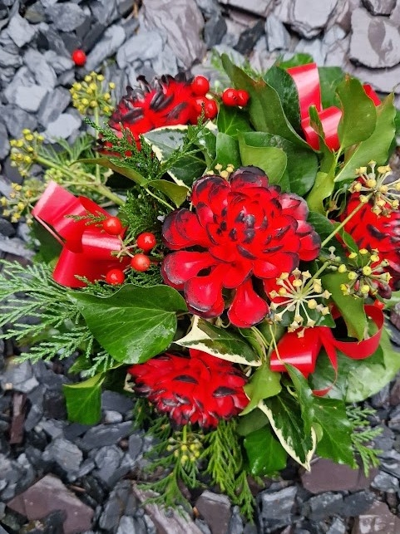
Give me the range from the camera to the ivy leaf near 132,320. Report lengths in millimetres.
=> 529 millimeters
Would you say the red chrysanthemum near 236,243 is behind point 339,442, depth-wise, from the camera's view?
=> no
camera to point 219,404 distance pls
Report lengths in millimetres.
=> 595 millimeters
